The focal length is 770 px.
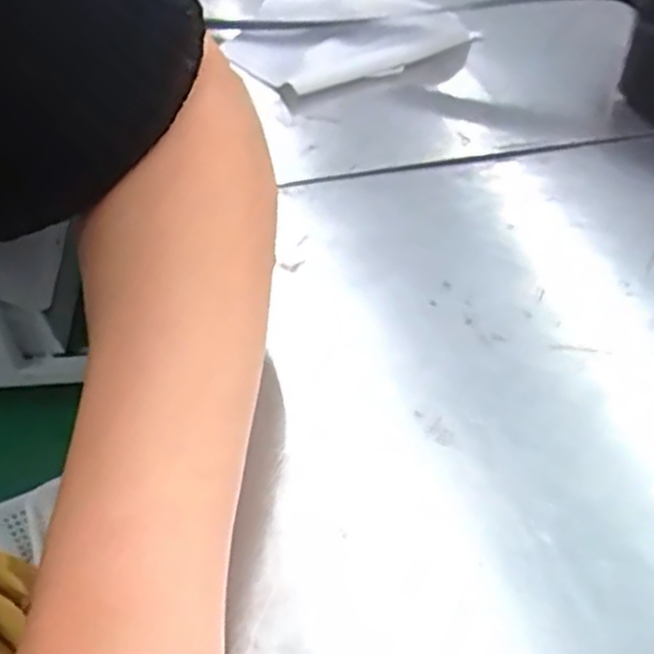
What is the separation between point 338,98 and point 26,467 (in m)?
0.994

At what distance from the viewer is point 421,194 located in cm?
47.1

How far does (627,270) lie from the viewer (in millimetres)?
475

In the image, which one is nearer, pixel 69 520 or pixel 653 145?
pixel 69 520

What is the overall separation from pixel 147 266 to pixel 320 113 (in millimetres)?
267

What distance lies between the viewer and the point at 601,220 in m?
0.445

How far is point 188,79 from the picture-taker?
25.6cm

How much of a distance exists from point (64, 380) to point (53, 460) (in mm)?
134

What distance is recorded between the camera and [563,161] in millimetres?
424

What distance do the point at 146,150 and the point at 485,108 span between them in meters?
0.263

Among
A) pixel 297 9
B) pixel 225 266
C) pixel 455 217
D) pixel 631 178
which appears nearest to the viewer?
pixel 225 266

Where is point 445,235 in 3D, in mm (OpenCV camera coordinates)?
(75, -57, 493)

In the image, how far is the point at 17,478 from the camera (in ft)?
4.098

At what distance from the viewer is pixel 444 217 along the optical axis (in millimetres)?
481

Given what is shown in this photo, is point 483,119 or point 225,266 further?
point 483,119

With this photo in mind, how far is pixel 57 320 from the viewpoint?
1249 mm

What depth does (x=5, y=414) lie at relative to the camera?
1251 mm

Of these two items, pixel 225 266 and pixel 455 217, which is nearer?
pixel 225 266

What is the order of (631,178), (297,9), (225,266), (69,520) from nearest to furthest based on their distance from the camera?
(69,520)
(225,266)
(631,178)
(297,9)

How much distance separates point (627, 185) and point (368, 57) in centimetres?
17.9

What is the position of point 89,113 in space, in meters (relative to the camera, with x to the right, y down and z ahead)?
(-0.072, -0.064, 0.244)

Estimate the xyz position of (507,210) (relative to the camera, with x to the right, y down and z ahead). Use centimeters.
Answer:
(10.6, -6.7, 45.6)

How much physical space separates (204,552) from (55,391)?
1.138m
